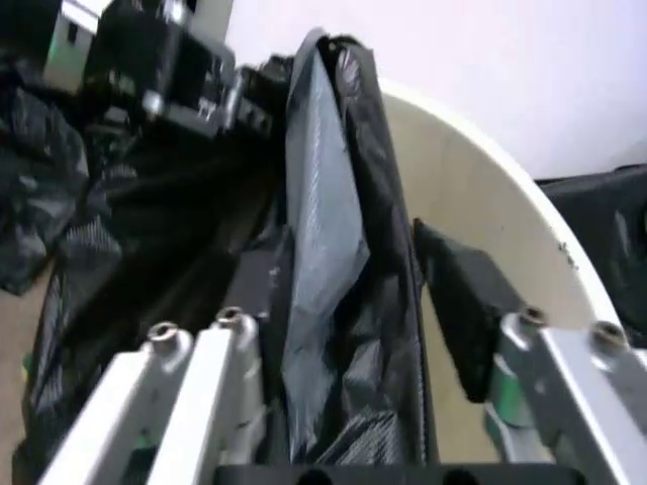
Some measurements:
(1) Please tell me the depth of pixel (19,210) as seen from the camera.
Solution: approx. 581 millimeters
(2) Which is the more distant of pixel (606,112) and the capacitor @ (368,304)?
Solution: I can't find the capacitor in this picture.
(3) What's the spatial distance between pixel (267,125) and pixel (552,189)?
Solution: approx. 317 millimeters
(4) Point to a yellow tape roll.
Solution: I don't see a yellow tape roll.
(5) Give a pixel on the bin wall, and its distance along the optical axis in millimeters.
Solution: (485,192), 212 millimeters
